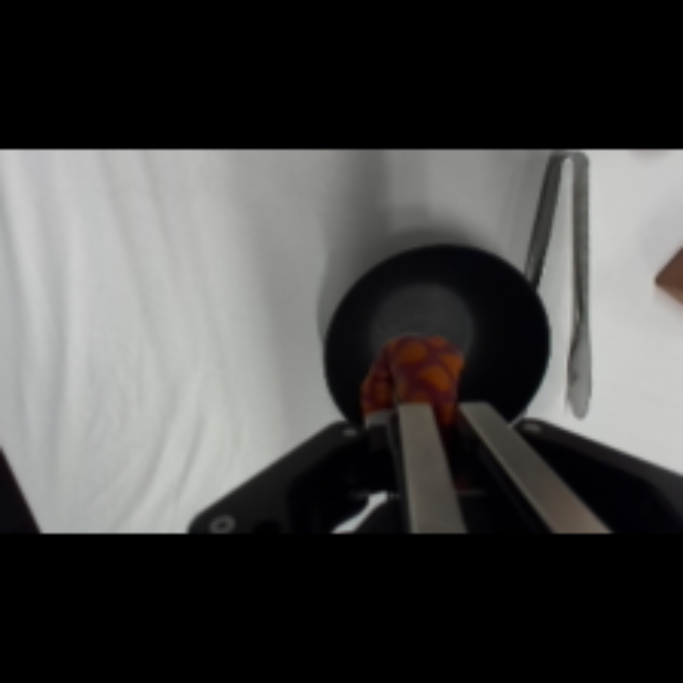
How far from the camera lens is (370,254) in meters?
0.322

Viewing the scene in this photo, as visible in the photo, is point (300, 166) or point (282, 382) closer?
point (300, 166)

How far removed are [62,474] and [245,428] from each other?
0.206 meters

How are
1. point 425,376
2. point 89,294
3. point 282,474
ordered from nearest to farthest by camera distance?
point 282,474 < point 425,376 < point 89,294

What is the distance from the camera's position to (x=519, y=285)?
0.276m

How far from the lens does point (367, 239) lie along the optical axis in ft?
1.045

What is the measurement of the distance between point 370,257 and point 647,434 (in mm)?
338

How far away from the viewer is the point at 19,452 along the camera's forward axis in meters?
0.382

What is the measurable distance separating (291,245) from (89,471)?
321 mm

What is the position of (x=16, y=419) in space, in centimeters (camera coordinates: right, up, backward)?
(-32.8, -7.4, -37.1)

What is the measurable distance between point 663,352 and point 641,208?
138 mm

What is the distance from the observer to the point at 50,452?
0.383 metres

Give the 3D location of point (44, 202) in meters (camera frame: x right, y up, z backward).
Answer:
(-0.250, 0.121, -0.309)

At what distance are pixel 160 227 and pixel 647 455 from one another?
527 mm

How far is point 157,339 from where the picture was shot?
34.6 centimetres

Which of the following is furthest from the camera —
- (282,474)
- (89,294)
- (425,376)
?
(89,294)

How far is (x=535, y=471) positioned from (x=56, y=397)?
430 mm

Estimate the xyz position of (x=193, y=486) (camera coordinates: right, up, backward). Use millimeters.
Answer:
(-161, -152, -397)

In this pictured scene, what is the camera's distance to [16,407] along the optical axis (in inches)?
14.43

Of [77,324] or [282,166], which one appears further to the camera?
[77,324]

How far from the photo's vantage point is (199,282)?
330mm

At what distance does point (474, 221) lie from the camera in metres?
0.314

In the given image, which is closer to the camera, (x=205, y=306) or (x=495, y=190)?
(x=495, y=190)
